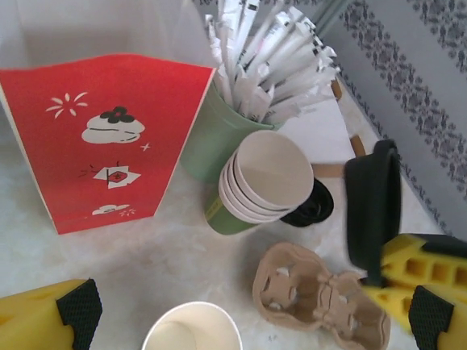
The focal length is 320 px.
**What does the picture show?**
A pale tabletop holds a red decorated box, paper cups, a green container of wrapped sticks and a cardboard cup carrier, with yellow and black gripper parts at the edges.

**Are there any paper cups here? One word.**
Yes

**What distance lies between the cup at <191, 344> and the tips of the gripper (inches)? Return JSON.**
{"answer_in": 12.6}

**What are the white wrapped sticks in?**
They are in a green container.

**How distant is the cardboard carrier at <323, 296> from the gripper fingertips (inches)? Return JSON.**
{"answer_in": 14.0}

